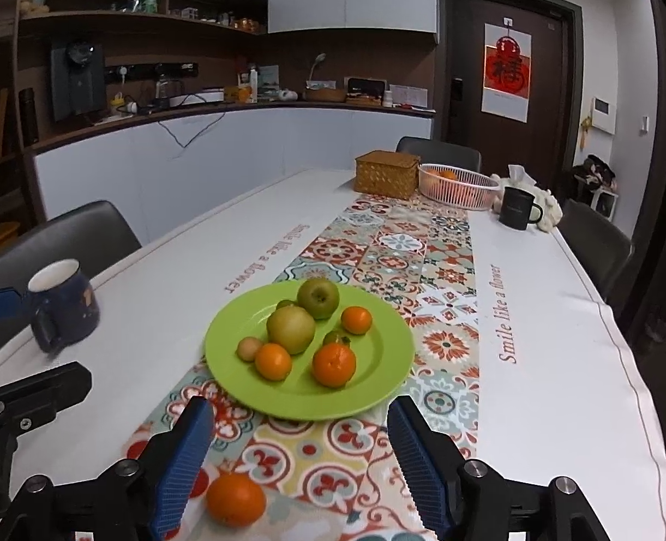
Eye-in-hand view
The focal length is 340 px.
Between pixel (569, 327) and pixel (109, 430), the more distant from the lens is pixel (569, 327).
The real-world distance between pixel (569, 327) and pixel (163, 127) is approximately 1352 mm.
The distance separating pixel (186, 252) and pixel (120, 322) is roughly 207 mm.
Seen from the camera, pixel (120, 322) lies at a depth of 371 mm.
From the viewpoint of this photo, pixel (114, 493) is 53 mm away.
Between pixel (66, 137) and pixel (186, 252), the one closer to the camera is pixel (186, 252).
The distance between the lens and pixel (163, 127) is 1081 mm.
